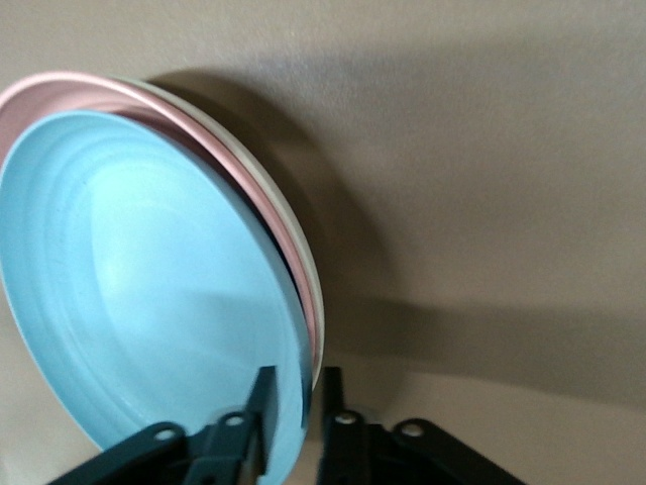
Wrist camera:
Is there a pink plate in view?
Yes
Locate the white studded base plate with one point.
No white studded base plate in this image
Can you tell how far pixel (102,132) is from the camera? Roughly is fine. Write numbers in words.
Seventeen centimetres
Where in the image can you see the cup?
No cup visible
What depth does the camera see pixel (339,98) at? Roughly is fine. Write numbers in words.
Fifteen centimetres
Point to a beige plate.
(304,253)
